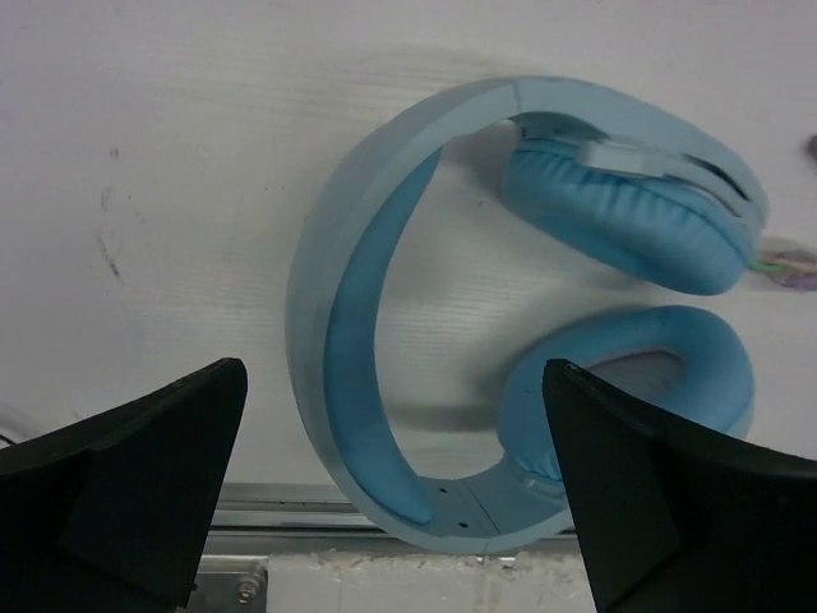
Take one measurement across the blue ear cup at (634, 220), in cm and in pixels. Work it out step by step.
True size ≈ 10.2 cm
Edges: (505, 173), (749, 263)
Size in the image = √((749 - 505)² + (263 - 173)²) = 260 px
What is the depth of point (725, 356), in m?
0.21
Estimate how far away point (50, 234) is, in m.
0.23
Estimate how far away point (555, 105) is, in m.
0.15
